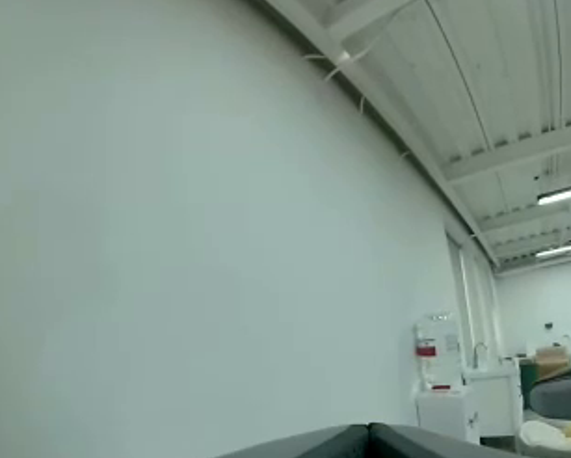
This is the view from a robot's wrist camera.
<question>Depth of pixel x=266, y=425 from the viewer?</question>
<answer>67.7 cm</answer>
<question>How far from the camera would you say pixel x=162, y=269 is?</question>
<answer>67.8 cm</answer>
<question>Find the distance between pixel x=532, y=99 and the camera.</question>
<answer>156.6 cm</answer>
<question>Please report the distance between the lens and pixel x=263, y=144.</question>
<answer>101.2 cm</answer>
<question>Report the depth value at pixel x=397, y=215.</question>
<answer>151.1 cm</answer>
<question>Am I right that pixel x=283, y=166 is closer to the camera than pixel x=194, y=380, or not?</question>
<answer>No</answer>
